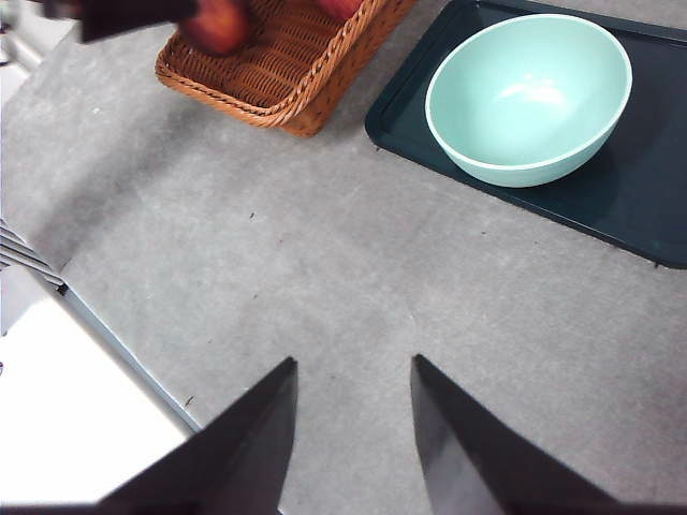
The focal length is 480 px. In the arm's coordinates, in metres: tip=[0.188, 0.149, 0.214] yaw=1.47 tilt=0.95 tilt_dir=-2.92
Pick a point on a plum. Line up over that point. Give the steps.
Plum: at (217, 24)
Going straight down, the gripper lands at: (484, 460)
Gap right in the picture ≈ -0.161 m
Gap up in the picture ≈ 0.329 m
Picture right, in the arm's axes = (cos(yaw), sin(yaw)) = (cos(1.47), sin(1.47)) = (0.101, 0.995)
Picture up, in the arm's axes = (-sin(yaw), cos(yaw)) = (-0.995, 0.101)
Move = gap right × picture right + gap up × picture up = -0.161 × (0.101, 0.995) + 0.329 × (-0.995, 0.101) = (-0.344, -0.127) m
Target = tip + move = (0.188, 0.149) + (-0.344, -0.127) = (-0.156, 0.022) m
Distance to move = √((-0.344)² + (-0.127)²) = 0.367 m
Lined up already (within 0.02 m)? 0.367 ≥ 0.02, so no
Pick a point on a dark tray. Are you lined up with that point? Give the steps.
Dark tray: at (644, 205)
Going straight down, the gripper lands at: (484, 460)
Gap right in the picture ≈ 0.114 m
Gap up in the picture ≈ 0.142 m
Picture right, in the arm's axes = (cos(yaw), sin(yaw)) = (cos(1.47), sin(1.47)) = (0.101, 0.995)
Picture up, in the arm's axes = (-sin(yaw), cos(yaw)) = (-0.995, 0.101)
Move = gap right × picture right + gap up × picture up = 0.114 × (0.101, 0.995) + 0.142 × (-0.995, 0.101) = (-0.130, 0.128) m
Target = tip + move = (0.188, 0.149) + (-0.130, 0.128) = (0.058, 0.277) m
Distance to move = √((-0.130)² + 0.128²) = 0.182 m
Lined up (within 0.02 m)? 0.182 ≥ 0.02, so no
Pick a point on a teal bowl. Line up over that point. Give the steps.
Teal bowl: at (528, 97)
Going straight down, the gripper lands at: (484, 460)
Gap right in the picture ≈ 0.064 m
Gap up in the picture ≈ 0.242 m
Picture right, in the arm's axes = (cos(yaw), sin(yaw)) = (cos(1.47), sin(1.47)) = (0.101, 0.995)
Picture up, in the arm's axes = (-sin(yaw), cos(yaw)) = (-0.995, 0.101)
Move = gap right × picture right + gap up × picture up = 0.064 × (0.101, 0.995) + 0.242 × (-0.995, 0.101) = (-0.234, 0.088) m
Target = tip + move = (0.188, 0.149) + (-0.234, 0.088) = (-0.046, 0.237) m
Distance to move = √((-0.234)² + 0.088²) = 0.250 m
Lined up already (within 0.02 m)? 0.250 ≥ 0.02, so no
